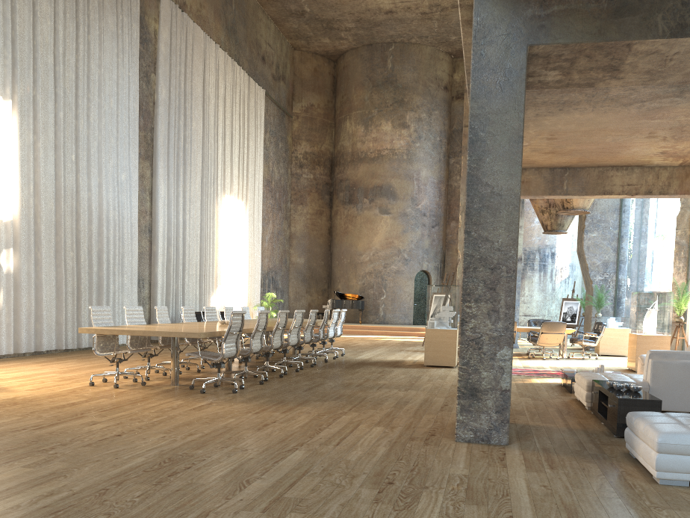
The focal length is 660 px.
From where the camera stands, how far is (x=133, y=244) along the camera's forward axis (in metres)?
15.6

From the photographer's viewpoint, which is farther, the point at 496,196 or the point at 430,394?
the point at 430,394

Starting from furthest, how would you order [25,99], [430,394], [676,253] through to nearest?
[676,253] → [25,99] → [430,394]

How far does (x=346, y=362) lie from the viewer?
12607mm

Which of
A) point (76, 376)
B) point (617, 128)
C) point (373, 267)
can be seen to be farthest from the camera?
point (373, 267)

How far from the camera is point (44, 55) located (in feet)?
42.0

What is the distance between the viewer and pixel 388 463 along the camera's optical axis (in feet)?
15.1

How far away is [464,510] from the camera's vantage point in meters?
3.56

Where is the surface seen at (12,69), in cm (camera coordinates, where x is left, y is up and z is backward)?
(577, 323, -1200)

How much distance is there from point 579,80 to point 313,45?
76.2 feet

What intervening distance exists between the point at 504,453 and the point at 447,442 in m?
0.54

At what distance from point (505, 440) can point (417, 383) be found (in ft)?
14.0

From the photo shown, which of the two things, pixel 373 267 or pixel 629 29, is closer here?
pixel 629 29

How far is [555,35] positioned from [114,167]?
11.6 meters

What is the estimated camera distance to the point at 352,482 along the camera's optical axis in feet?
13.4

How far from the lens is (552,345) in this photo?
1491cm

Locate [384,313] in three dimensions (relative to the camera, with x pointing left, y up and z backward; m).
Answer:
(-1.64, -2.24, -26.94)

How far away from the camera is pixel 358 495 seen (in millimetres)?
3783

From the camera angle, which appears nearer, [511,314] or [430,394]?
[511,314]

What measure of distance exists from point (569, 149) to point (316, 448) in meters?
8.27

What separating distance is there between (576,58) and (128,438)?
16.1 ft

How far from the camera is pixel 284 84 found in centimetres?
2746

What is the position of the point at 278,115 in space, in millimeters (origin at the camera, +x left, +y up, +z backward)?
(2586, 5534, -26797)
